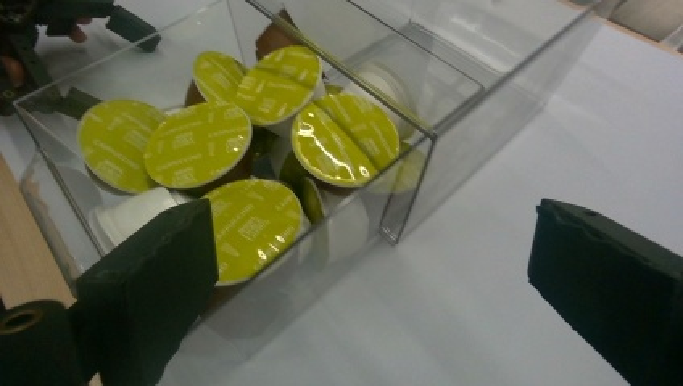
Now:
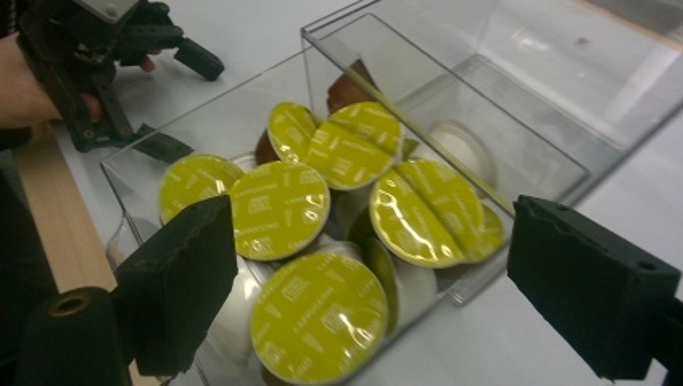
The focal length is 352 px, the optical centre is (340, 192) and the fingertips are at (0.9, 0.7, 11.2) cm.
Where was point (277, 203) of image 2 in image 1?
[201, 137]
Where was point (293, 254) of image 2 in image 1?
[216, 181]
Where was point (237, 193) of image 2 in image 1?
[162, 133]
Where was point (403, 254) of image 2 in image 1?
[322, 176]
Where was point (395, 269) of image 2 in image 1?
[322, 200]
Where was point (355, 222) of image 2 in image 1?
[284, 162]
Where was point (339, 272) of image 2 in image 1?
[259, 193]
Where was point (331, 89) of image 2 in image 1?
[258, 41]
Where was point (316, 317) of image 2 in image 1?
[234, 229]
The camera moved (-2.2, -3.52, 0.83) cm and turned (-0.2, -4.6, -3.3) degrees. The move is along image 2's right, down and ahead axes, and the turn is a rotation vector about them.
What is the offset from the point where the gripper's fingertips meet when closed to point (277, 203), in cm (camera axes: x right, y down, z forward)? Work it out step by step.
Match in image 1: (201, 137)
Lens distortion: small
Corrected for the turn = (201, 137) rotated by (0.2, 4.6, 3.3) degrees = (236, 130)
Parallax in y = 130 - 203 = -73 px
Pixels from centre = 130 - 192 = -62 px
Depth = (focal length · move down - pixels from centre · move ahead) / parallax = (352 · (-3.52) - (-62) · 0.83) / (-73) = (-1239.04 - (-51.46)) / (-73) = -1187.58 / (-73) = 16.3 cm
Right of the camera = (x - centre x) · depth / focal length = (277 - 340) · 16.3 / 352 = -2.9 cm
Down from the camera = (y - centre y) · depth / focal length = (203 - 192) · 16.3 / 352 = 0.5 cm
Offset = (right, down, depth) - fingertips = (-2.9, 0.5, 16.3) - (0.9, 0.7, 11.2) = (-3.8, -0.2, 5.1) cm
If I closed now, would that point be between the fingertips? no
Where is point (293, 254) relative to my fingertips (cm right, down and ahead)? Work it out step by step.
Match in image 1: (216, 181)
Lens distortion: small
Corrected for the turn = (216, 181) rotated by (0.2, 4.6, 3.3) degrees = (248, 174)
Parallax in y = 174 - 254 = -80 px
Pixels from centre = 174 - 192 = -18 px
Depth = (focal length · move down - pixels from centre · move ahead) / parallax = (352 · (-3.52) - (-18) · 0.83) / (-80) = (-1239.04 - (-14.94)) / (-80) = -1224.1 / (-80) = 15.3 cm
Right of the camera = (x - centre x) · depth / focal length = (293 - 340) · 15.3 / 352 = -2.0 cm
Down from the camera = (y - centre y) · depth / focal length = (254 - 192) · 15.3 / 352 = 2.7 cm
Offset = (right, down, depth) - fingertips = (-2.0, 2.7, 15.3) - (0.9, 0.7, 11.2) = (-2.9, 2.0, 4.1) cm
If I closed now, would that point be between the fingertips? no
